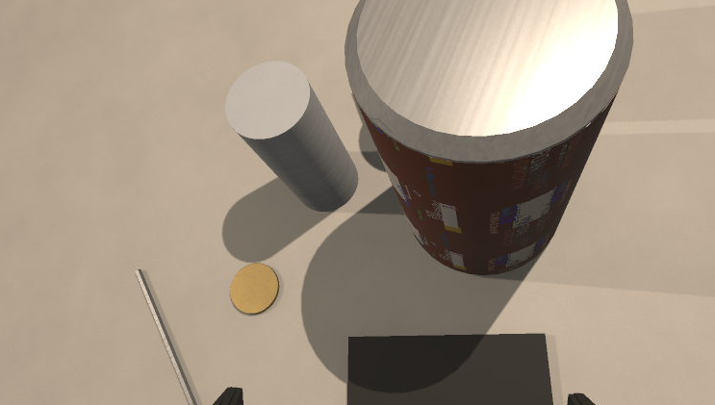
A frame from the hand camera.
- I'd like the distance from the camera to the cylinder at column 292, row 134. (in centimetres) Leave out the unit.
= 17.7
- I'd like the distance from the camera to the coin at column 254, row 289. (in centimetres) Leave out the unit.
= 23.6
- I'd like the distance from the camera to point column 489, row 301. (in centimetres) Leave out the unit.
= 21.3
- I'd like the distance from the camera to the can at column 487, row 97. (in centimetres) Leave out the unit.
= 11.0
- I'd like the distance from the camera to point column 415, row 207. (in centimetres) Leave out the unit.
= 16.0
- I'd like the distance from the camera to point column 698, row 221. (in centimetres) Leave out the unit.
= 20.5
